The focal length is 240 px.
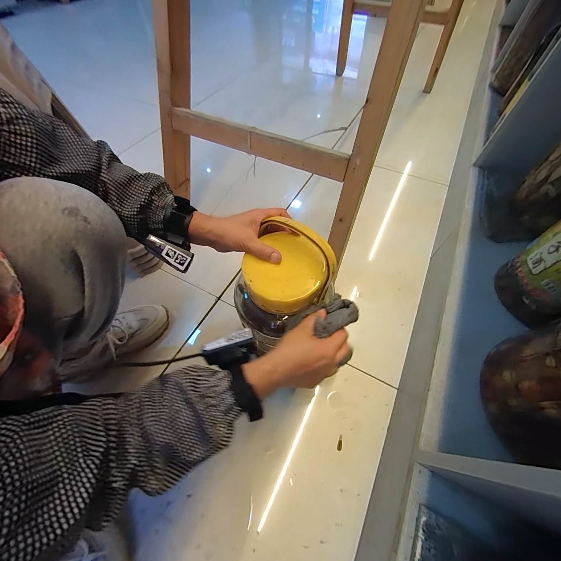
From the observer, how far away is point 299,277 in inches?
13.60

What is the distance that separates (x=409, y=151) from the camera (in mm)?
1263

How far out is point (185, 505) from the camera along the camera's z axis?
43.2 cm

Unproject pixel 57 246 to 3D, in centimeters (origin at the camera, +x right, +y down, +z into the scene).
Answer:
(-21.6, -3.2, 23.4)

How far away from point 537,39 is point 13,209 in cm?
150.2

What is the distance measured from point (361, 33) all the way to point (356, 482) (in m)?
1.827

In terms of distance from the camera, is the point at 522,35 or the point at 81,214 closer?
the point at 81,214

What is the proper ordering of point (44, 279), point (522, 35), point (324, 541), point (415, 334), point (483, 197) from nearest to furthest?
point (44, 279) → point (324, 541) → point (415, 334) → point (483, 197) → point (522, 35)

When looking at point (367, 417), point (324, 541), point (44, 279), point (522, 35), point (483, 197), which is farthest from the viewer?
point (522, 35)

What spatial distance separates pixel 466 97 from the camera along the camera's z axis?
1.097 meters

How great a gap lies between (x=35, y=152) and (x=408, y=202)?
0.989m

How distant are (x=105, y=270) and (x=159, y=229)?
100mm

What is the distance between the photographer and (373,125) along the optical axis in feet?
1.320

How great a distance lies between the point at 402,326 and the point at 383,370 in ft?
0.425

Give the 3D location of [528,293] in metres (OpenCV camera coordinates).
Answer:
(0.434, 0.023, 0.423)

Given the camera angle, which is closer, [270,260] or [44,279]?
[44,279]

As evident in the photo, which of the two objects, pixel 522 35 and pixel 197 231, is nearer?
pixel 197 231

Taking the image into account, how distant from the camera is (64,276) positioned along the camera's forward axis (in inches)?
9.86

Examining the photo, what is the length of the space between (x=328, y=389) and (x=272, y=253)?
1.154 ft

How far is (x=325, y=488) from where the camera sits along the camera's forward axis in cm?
44.0

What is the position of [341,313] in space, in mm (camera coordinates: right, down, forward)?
(86, 46, 340)

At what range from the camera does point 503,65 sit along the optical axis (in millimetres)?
916

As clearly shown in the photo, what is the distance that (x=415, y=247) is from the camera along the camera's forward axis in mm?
731
